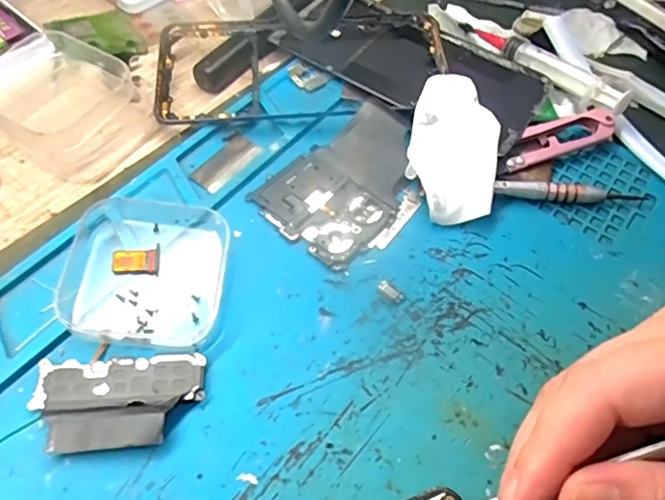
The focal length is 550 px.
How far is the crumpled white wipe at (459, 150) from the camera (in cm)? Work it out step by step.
Edge pixels: (460, 75), (445, 226)
True span ≈ 7.6 cm
Span in the image = √((460 - 445)² + (226 - 75)²) = 152 px
Depth = focal length · true span / span in the image = 550 · 7.6 / 152 = 27.5 cm
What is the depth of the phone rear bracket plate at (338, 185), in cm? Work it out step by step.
Edge pixels: (278, 232), (408, 128)
True span ≈ 8.2 cm
Span in the image = √((408 - 278)² + (232 - 128)²) = 166 px
Depth = focal length · true span / span in the image = 550 · 8.2 / 166 = 27.2 cm
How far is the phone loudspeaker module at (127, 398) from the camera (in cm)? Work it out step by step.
Edge pixels: (28, 402), (204, 396)
True span ≈ 6.6 cm
Span in the image = √((204 - 28)² + (402 - 396)²) = 176 px
Depth = focal length · true span / span in the image = 550 · 6.6 / 176 = 20.6 cm
